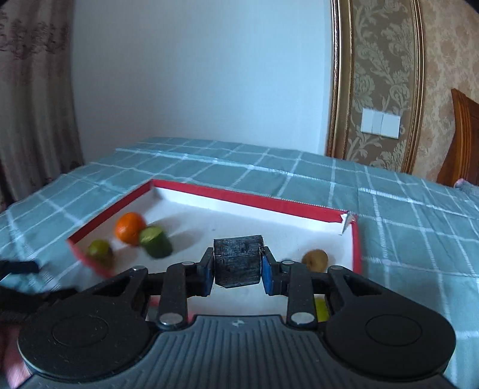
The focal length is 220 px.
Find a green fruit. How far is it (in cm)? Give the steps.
Position in the image: (155, 242)
Edges: (146, 227), (163, 257)
Size in pixels = sqrt((163 - 146)^2 + (257 - 227)^2) = 34 px
True size ≈ 3.9 cm
Distance = focal length * true size / size in pixels = 220 * 3.9 / 34 = 25.2 cm
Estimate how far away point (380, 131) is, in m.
0.69
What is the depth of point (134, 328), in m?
0.05
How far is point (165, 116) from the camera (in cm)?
89.0
